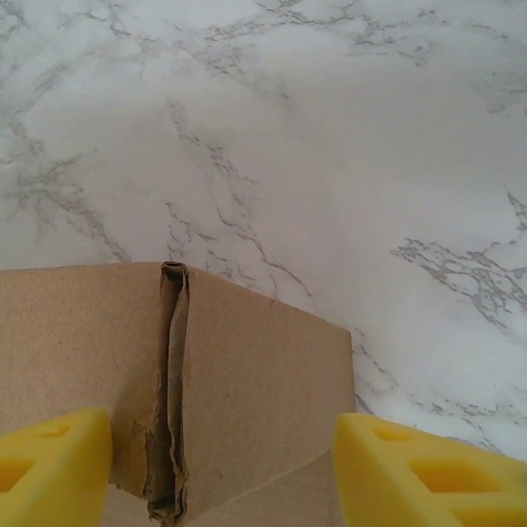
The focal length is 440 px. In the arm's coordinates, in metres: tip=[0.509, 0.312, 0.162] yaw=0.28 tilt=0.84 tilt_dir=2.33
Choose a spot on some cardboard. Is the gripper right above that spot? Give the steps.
Cardboard: pixel (224, 387)
Spot straight below the gripper: (256, 427)
Offset right in the image ≈ -0.005 m
Offset up in the image ≈ 0.010 m
Image right, in the arm's axes = (cos(yaw), sin(yaw)) = (cos(0.28), sin(0.28)) = (0.961, 0.276)
Image up, in the arm's axes = (-sin(yaw), cos(yaw)) = (-0.276, 0.961)
Move = offset right * image right + offset up * image up = -0.005 * (0.961, 0.276) + 0.010 * (-0.276, 0.961) = (-0.008, 0.008) m
Target = tip + move = (0.509, 0.312) + (-0.008, 0.008) = (0.501, 0.320) m
Length of the move = sqrt((-0.008)^2 + 0.008^2) = 0.011 m
Lined up (within 0.02 m)? 0.011 < 0.02, so yes
